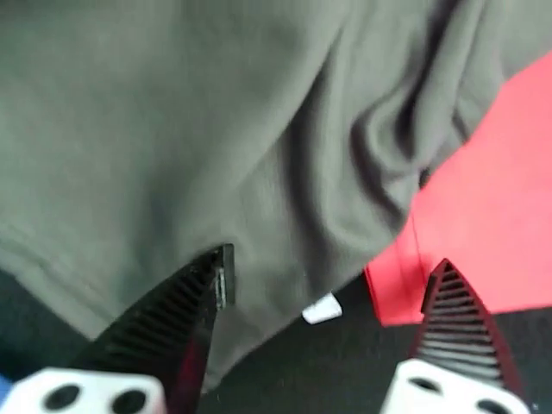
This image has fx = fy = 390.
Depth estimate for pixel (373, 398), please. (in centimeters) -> 16.9 centimeters
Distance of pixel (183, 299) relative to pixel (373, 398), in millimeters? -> 111 millimeters
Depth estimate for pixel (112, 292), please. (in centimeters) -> 14.0 centimeters
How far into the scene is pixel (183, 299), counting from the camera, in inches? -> 4.1 inches
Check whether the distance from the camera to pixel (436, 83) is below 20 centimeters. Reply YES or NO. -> YES
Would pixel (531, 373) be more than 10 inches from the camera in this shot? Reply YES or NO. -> NO
